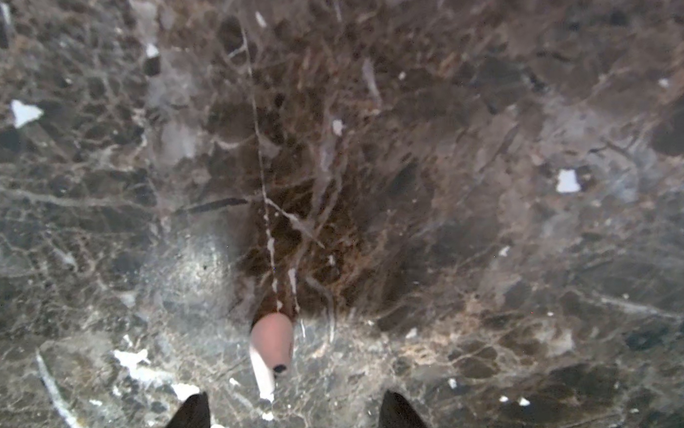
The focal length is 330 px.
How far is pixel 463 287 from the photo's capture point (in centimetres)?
11.3

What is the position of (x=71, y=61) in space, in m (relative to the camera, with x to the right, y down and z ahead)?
(-0.068, -0.036, 0.075)

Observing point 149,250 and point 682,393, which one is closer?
point 149,250

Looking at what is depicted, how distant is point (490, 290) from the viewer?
0.375 feet

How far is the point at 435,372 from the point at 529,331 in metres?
0.034

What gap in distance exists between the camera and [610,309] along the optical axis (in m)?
0.122

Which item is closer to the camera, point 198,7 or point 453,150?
point 198,7

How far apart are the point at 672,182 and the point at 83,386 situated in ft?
0.649

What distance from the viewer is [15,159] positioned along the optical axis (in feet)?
0.263

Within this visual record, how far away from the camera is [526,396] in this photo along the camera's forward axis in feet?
0.436

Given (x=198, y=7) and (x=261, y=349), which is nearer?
(x=198, y=7)

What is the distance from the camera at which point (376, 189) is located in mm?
98

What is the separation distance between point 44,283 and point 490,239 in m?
0.140

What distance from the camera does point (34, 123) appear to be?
0.078m

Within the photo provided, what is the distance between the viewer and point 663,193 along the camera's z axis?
11.0 cm

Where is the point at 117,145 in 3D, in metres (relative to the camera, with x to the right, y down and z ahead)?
(-0.061, -0.018, 0.083)

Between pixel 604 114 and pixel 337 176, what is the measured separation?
2.78 inches

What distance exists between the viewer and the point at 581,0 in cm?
8.8

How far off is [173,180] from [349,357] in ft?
0.262

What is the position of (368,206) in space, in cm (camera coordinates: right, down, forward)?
(0.7, -0.2, 9.9)

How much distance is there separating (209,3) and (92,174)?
0.054 metres
